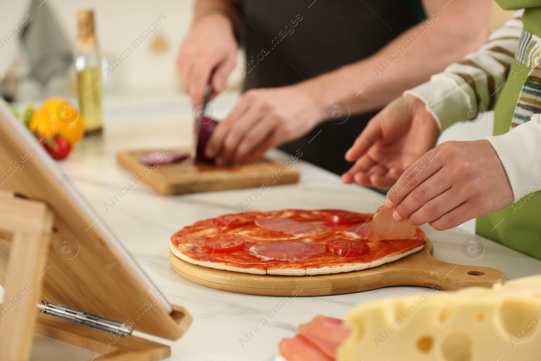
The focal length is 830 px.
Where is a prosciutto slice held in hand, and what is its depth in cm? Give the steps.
Location: (389, 227)
Endpoints: (370, 222), (415, 232)
Size in pixels = sqrt((415 - 370)^2 + (232 - 222)^2) = 46 px
Real size: about 5.1 cm
Depth = focal length * real size / size in pixels = 830 * 5.1 / 46 = 92.0 cm
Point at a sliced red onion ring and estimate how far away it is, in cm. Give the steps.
Location: (163, 158)
Endpoints: (139, 159), (187, 156)
Size in pixels = sqrt((187 - 139)^2 + (159 - 156)^2) = 48 px
Real size: about 7.7 cm
Depth = focal length * real size / size in pixels = 830 * 7.7 / 48 = 133.1 cm
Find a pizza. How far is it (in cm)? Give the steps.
Location: (298, 241)
Endpoints: (170, 245), (426, 239)
Size in pixels = sqrt((426 - 170)^2 + (245 - 239)^2) = 256 px
Real size: about 28.8 cm
Depth = focal length * real size / size in pixels = 830 * 28.8 / 256 = 93.4 cm
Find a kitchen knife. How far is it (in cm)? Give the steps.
Location: (198, 122)
Endpoints: (191, 164), (209, 83)
Size in pixels = sqrt((209 - 191)^2 + (164 - 83)^2) = 83 px
Real size: about 13.5 cm
Depth = focal length * real size / size in pixels = 830 * 13.5 / 83 = 135.0 cm
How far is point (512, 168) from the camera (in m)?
0.840
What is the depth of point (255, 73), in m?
1.618
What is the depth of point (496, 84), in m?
1.075
